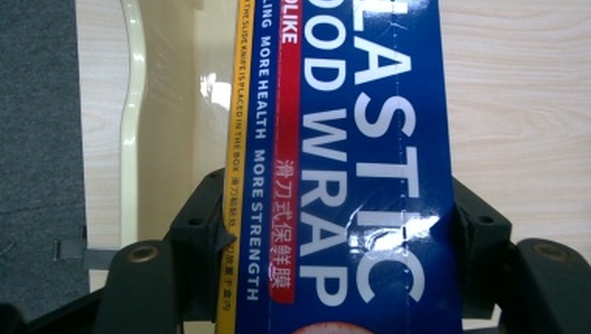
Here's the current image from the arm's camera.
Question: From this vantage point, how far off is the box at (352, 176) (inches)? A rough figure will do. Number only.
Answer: 3

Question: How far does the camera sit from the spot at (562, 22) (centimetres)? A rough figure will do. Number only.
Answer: 40

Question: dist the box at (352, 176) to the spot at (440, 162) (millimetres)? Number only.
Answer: 23

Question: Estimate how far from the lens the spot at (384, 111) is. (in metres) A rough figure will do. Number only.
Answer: 0.09

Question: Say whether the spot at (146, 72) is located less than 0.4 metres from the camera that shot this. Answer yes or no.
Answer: Yes

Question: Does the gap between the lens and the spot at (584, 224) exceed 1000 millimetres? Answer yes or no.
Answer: No

